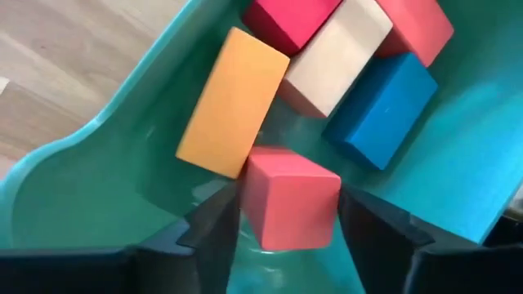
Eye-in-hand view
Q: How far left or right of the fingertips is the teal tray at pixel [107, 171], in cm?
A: Left by 8.5 cm
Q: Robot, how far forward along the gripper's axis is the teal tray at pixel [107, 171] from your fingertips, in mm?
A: Approximately 16 mm
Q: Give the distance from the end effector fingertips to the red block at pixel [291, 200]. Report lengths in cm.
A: Approximately 1.0 cm
